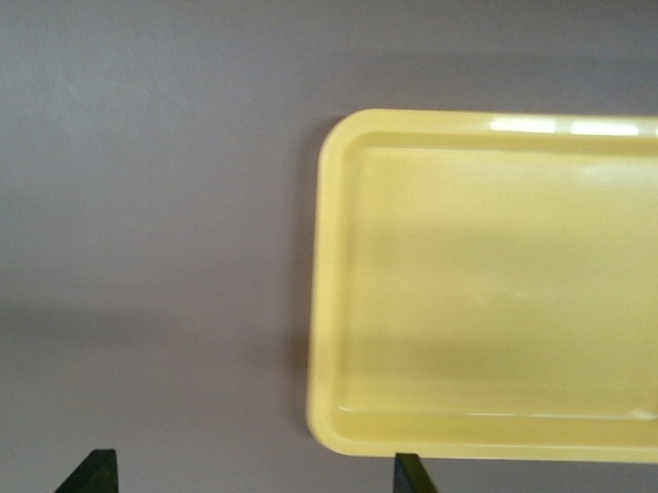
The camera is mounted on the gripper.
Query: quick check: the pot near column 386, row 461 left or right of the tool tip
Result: pot not found
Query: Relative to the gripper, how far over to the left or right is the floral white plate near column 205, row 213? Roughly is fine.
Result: floral white plate not found
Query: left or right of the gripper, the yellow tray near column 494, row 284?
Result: right
